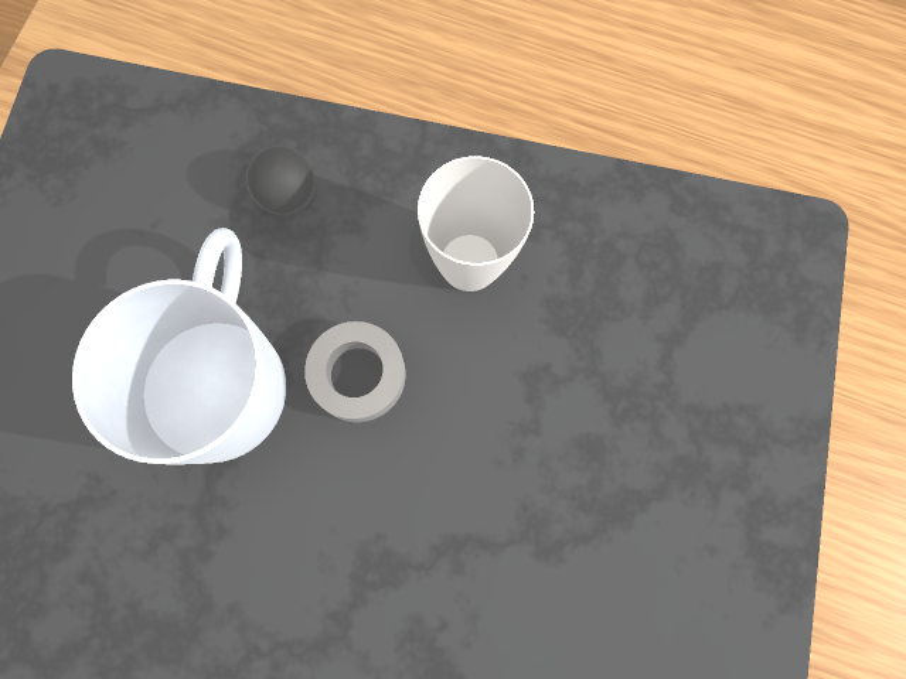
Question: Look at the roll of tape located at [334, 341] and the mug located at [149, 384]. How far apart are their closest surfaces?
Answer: 0.013 m

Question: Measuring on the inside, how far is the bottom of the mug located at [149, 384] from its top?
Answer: 0.070 m

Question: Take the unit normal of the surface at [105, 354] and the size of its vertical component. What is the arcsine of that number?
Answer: 2°

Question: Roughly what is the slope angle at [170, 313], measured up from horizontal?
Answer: 87°

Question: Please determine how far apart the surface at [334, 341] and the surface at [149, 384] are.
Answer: 0.112 m

